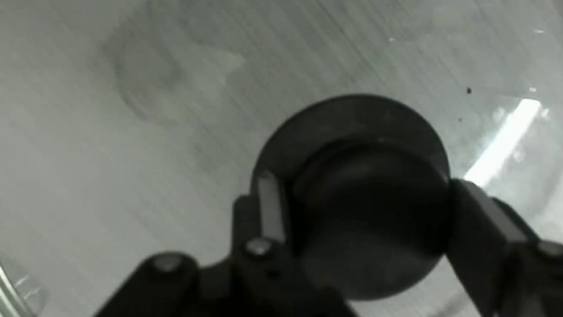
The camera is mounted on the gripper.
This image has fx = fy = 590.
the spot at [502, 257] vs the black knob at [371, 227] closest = spot at [502, 257]
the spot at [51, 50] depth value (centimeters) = 23.7
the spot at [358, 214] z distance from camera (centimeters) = 15.6
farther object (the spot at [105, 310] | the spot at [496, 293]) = spot at [496, 293]
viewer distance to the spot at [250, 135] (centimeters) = 25.1
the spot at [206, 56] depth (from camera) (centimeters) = 24.0
